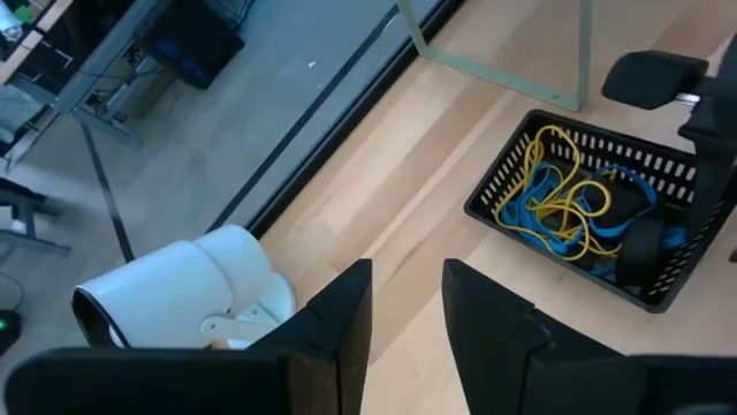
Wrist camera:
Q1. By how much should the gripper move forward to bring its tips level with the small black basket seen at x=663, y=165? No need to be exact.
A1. Around 17 centimeters

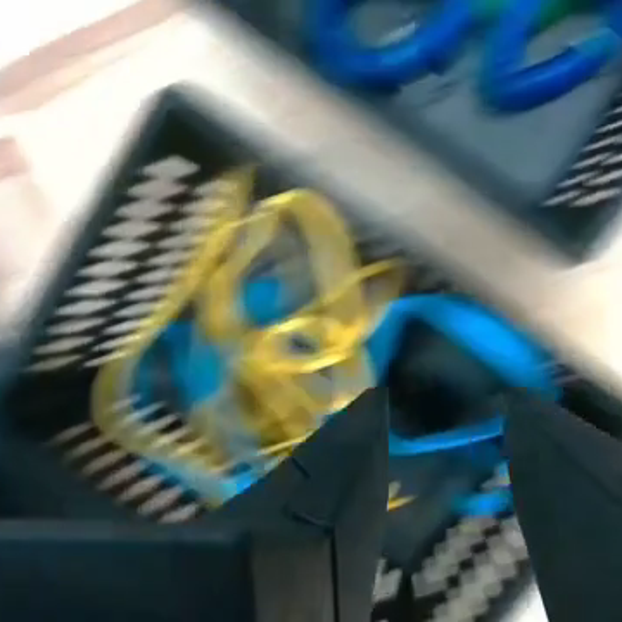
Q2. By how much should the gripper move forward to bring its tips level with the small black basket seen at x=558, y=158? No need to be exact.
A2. Around 10 centimeters

